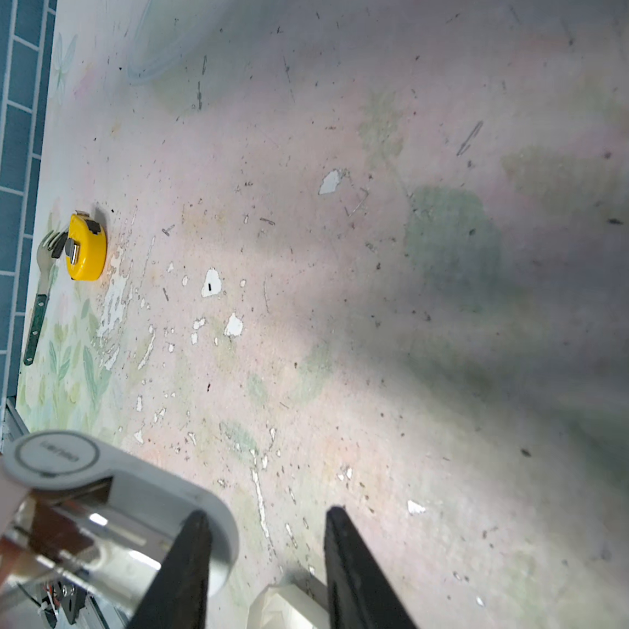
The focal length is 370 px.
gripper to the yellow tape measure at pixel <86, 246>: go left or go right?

left

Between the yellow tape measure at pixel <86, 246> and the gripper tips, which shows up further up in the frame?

the yellow tape measure at pixel <86, 246>

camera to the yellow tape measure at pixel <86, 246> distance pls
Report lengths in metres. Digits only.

0.359

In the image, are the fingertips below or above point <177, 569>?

above

